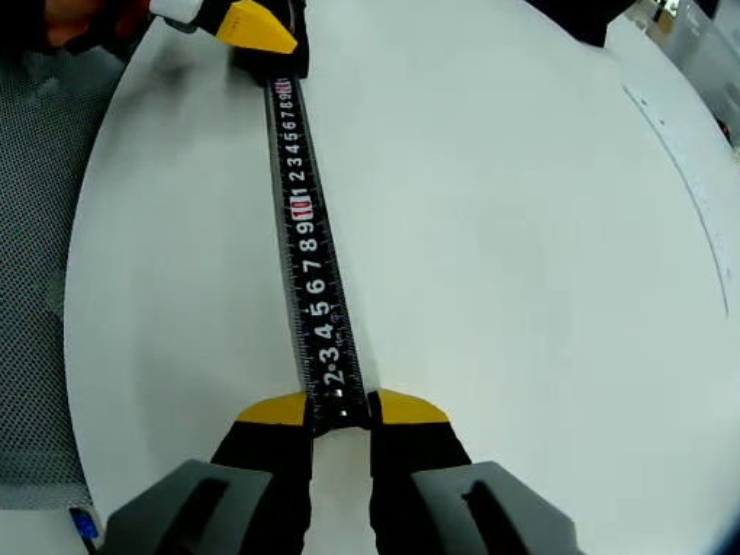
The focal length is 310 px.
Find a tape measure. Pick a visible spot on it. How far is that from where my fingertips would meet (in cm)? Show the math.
Where the fingertips would meet: pixel (352, 378), depth ≈ 12.5 cm
Tape measure: pixel (325, 346), depth ≈ 11.1 cm
Ahead = object depth - fingertip depth = 11.1 - 12.5 = -1.4 cm
Right of the fingertips ≈ -1.1 cm
Down from the fingertips ≈ -2.1 cm
Total distance = √(ahead² + right² + down²) = √((-1.4)² + (-1.1)² + (-2.1)²) = 2.8 cm
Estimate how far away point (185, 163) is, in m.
0.180
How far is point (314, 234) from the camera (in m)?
0.131
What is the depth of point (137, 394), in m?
0.124
